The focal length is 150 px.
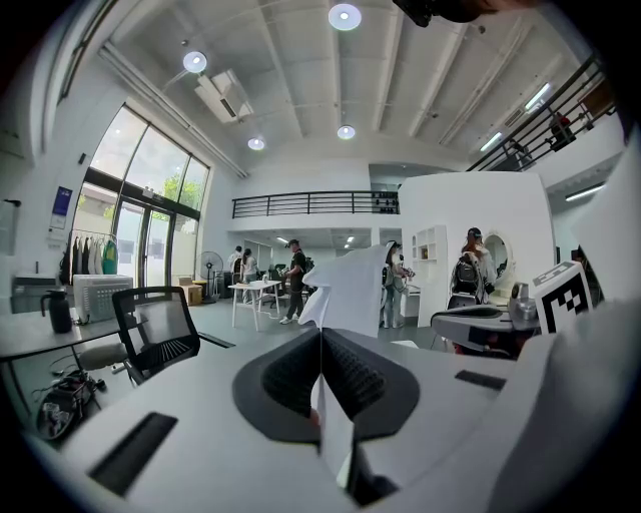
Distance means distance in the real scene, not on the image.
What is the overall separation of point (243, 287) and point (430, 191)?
188.49 inches

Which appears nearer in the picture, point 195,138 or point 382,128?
point 195,138

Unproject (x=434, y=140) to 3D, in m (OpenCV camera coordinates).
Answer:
(5.286, -5.163, 5.080)

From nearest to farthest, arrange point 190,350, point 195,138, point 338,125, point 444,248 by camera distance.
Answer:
1. point 190,350
2. point 444,248
3. point 195,138
4. point 338,125

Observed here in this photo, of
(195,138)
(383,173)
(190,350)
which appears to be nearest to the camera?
(190,350)

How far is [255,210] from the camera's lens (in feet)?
18.84

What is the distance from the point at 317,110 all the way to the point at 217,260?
250.04 inches

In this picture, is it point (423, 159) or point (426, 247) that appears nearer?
point (426, 247)

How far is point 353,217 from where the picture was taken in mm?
5314

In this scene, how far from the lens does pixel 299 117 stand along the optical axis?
4575 mm

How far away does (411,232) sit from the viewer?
4240 mm

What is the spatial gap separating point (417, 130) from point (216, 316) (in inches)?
369.46

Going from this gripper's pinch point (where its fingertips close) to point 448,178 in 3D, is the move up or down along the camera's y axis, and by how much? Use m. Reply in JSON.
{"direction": "up", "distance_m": 1.699}

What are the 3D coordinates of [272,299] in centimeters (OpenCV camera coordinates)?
(-140.9, 141.2, 435.5)

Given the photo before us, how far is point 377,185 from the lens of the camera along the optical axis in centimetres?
640.2

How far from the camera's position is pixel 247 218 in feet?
18.56

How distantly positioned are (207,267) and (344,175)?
5868 millimetres

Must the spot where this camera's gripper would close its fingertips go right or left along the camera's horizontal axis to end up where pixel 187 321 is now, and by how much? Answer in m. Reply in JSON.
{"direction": "left", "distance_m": 0.967}

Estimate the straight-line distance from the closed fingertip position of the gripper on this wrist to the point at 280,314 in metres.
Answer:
3.77

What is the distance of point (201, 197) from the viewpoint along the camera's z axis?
173.85 inches

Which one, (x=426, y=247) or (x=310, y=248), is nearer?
(x=426, y=247)

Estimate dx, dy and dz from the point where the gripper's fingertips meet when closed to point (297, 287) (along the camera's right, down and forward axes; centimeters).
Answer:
(-43.1, 62.3, 277.7)

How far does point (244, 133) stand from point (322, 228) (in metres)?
4.94

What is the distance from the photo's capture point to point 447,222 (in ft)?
8.97

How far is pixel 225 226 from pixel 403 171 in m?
7.95

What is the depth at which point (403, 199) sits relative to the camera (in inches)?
190.87

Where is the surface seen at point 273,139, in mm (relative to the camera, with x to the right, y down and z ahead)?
(-1954, -4807, 5478)
